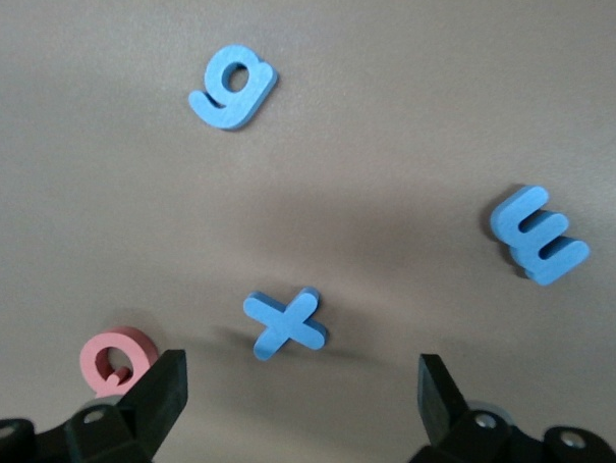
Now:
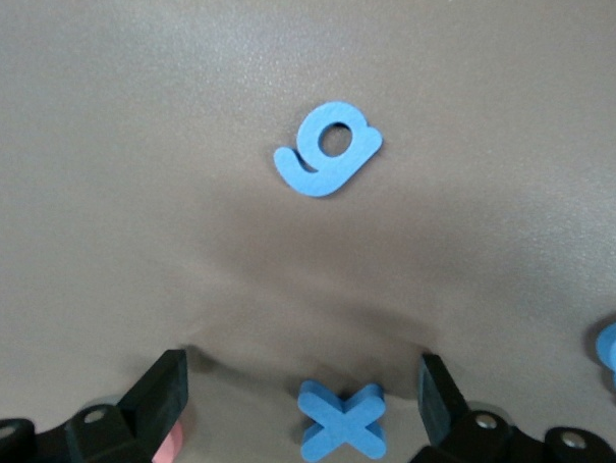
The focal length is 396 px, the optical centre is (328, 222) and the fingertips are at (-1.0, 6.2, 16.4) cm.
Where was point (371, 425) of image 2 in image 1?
[307, 320]
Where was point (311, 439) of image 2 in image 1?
[260, 339]
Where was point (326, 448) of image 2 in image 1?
[274, 345]
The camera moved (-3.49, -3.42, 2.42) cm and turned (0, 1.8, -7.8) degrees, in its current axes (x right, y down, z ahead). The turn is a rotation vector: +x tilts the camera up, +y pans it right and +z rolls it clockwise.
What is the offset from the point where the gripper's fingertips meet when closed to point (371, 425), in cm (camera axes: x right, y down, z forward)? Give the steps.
Match in image 1: (307, 320)
Lens distortion: small
With the camera's turn undone = (307, 320) rotated by (0, -1.8, 7.8) degrees = (281, 316)
Shift in y = 316 - 425 = -109 px
Pixels from centre = 316 - 222 = 94 px
Depth = (focal length * move down - pixels from centre * move ahead) / shift = (396 * (-3.42) - 94 * 2.42) / (-109) = (-1354.32 - 227.48) / (-109) = -1581.8 / (-109) = 14.5 cm
Right of the camera = (x - centre x) * depth / focal length = (371 - 328) * 14.5 / 396 = 1.6 cm
Down from the camera = (y - centre y) * depth / focal length = (425 - 222) * 14.5 / 396 = 7.4 cm
Offset = (right, down, depth) - fingertips = (1.6, 7.4, 14.5) - (-1.0, 6.2, 16.4) = (2.6, 1.2, -1.9) cm
Would closing now pinch that exact spot? maybe
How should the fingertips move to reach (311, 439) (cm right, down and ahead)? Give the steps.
Match in image 1: (260, 339)
Lens distortion: small
With the camera's turn undone = (260, 339) rotated by (0, -1.8, 7.8) degrees = (232, 329)
Shift in y = 329 - 439 = -110 px
Pixels from centre = 329 - 222 = 107 px
Depth = (focal length * move down - pixels from centre * move ahead) / shift = (396 * (-3.42) - 107 * 2.42) / (-110) = (-1354.32 - 258.94) / (-110) = -1613.26 / (-110) = 14.7 cm
Right of the camera = (x - centre x) * depth / focal length = (311 - 328) * 14.7 / 396 = -0.6 cm
Down from the camera = (y - centre y) * depth / focal length = (439 - 222) * 14.7 / 396 = 8.1 cm
Offset = (right, down, depth) - fingertips = (-0.6, 8.1, 14.7) - (-1.0, 6.2, 16.4) = (0.4, 1.9, -1.7) cm
Would closing now pinch that exact spot? maybe
